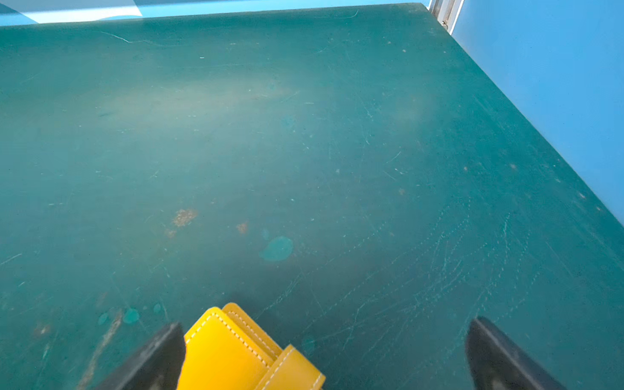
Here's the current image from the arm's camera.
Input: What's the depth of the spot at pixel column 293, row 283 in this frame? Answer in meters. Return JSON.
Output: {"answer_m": 0.179}
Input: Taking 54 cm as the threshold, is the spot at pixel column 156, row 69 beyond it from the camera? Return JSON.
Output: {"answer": false}
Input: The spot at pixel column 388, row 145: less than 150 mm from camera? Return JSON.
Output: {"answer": false}
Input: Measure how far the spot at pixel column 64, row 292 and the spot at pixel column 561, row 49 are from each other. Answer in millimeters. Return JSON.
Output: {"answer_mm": 435}
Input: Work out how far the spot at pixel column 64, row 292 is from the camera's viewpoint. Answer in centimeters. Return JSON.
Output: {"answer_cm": 17.4}
